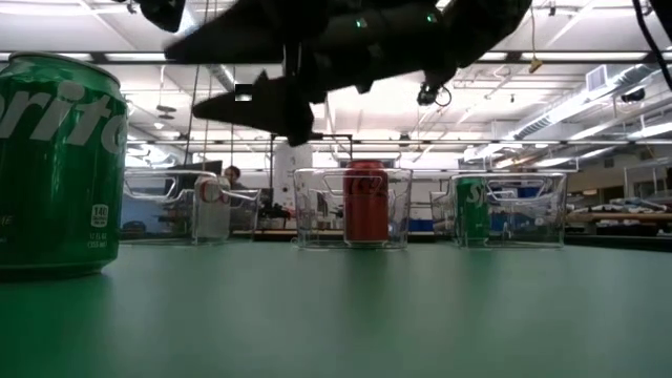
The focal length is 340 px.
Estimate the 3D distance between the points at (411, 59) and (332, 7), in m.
0.07
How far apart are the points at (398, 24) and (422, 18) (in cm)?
2.1
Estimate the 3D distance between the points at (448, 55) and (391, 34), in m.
0.05
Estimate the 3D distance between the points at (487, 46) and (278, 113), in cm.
18.9
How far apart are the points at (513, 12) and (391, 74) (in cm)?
10.7
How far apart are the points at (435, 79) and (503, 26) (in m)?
0.06
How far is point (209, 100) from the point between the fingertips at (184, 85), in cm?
3.5
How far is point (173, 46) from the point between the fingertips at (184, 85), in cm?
3.8
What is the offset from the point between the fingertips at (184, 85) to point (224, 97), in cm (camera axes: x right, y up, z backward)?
1.7, 0.2, -3.9
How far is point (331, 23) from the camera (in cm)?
25.2
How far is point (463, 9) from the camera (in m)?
0.28
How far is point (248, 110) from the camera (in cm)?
29.3
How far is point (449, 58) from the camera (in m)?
0.28
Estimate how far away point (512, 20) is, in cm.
27.8
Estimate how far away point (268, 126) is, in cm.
30.0
